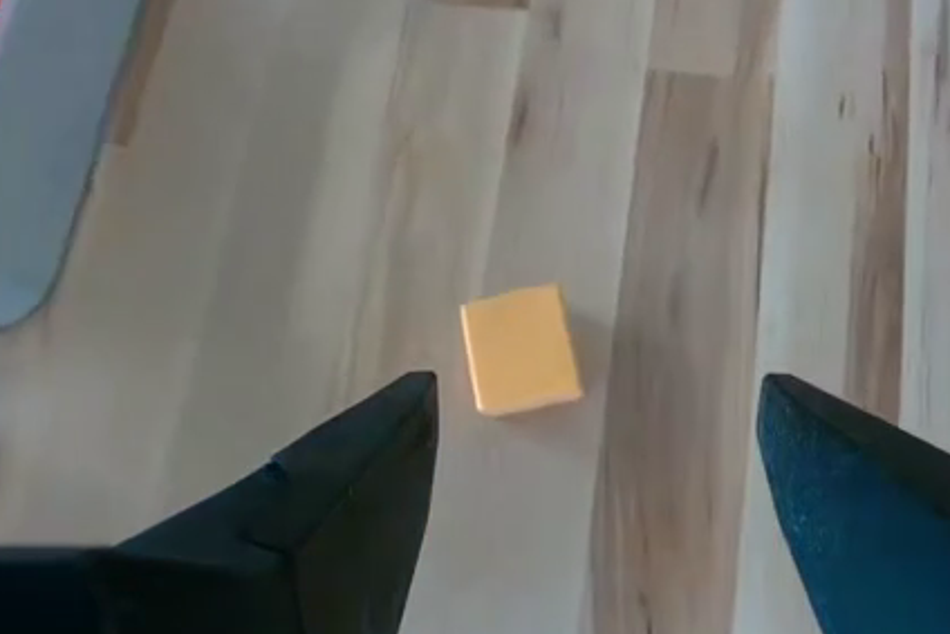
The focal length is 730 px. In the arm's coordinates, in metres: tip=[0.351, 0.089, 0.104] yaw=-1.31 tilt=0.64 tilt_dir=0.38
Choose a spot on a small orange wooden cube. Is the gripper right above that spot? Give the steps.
Small orange wooden cube: at (518, 330)
Going straight down, the gripper lands at: (614, 453)
Gap right in the picture ~ -0.025 m
Gap up in the picture ~ 0.031 m
Picture right, in the arm's axes = (cos(yaw), sin(yaw)) = (cos(-1.31), sin(-1.31)) = (0.258, -0.966)
Picture up, in the arm's axes = (-sin(yaw), cos(yaw)) = (0.966, 0.258)
Move = gap right * picture right + gap up * picture up = -0.025 * (0.258, -0.966) + 0.031 * (0.966, 0.258) = (0.023, 0.032) m
Goal = tip + move = (0.351, 0.089) + (0.023, 0.032) = (0.374, 0.121) m
Length of the move = sqrt(0.023**2 + 0.032**2) = 0.039 m
Lined up (within 0.02 m)? 0.039 >= 0.02, so no
